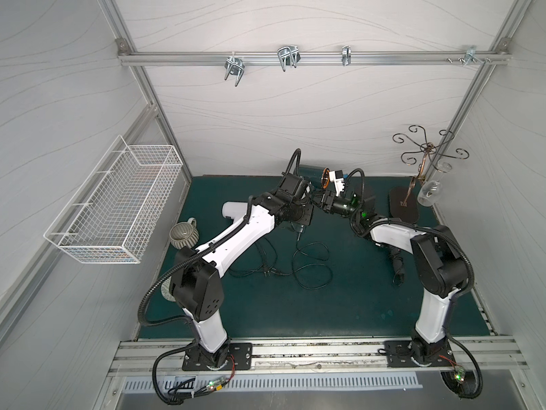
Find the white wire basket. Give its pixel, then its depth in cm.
(116, 215), 70.1 cm
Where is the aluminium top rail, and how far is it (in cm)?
(126, 58), 79.1 cm
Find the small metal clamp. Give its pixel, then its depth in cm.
(346, 58), 79.8 cm
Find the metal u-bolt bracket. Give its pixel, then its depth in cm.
(289, 55), 78.8 cm
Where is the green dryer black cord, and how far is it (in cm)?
(293, 263), 94.6 cm
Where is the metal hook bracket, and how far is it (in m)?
(235, 63), 0.803 m
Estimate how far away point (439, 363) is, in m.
0.736
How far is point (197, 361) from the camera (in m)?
0.737
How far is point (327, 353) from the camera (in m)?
0.763
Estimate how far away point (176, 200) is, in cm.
116.9
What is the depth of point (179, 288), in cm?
48.2
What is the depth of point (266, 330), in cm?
81.1
